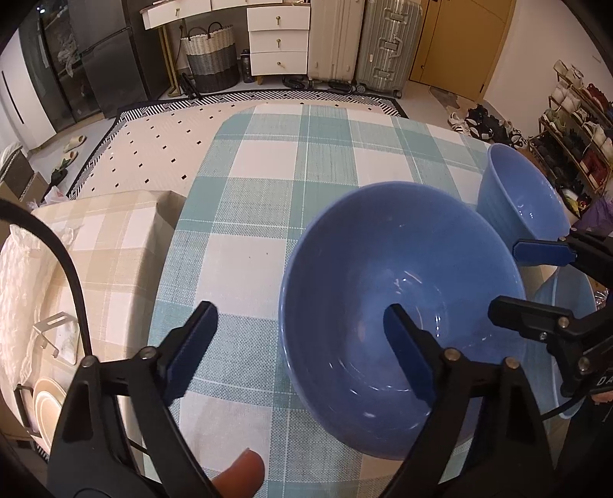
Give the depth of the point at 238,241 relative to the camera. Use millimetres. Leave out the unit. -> 264
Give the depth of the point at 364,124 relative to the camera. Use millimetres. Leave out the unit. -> 404
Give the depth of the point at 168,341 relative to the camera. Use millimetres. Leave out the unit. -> 73
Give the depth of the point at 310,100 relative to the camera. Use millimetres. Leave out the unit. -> 1470
